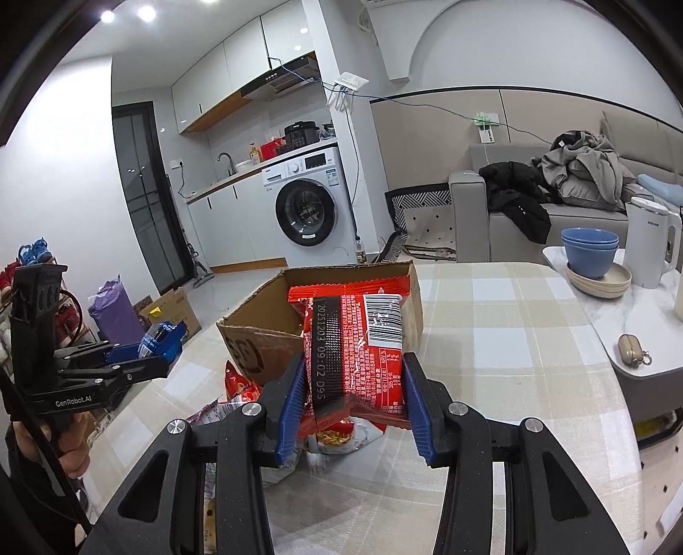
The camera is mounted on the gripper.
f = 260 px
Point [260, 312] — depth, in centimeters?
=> 34 centimeters
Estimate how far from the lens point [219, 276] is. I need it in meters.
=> 2.73 meters
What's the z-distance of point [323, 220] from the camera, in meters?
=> 2.04 meters
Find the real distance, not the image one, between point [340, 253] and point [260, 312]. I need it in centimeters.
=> 188 centimeters
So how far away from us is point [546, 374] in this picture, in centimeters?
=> 24 centimeters
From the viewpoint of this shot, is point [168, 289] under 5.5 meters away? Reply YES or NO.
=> YES
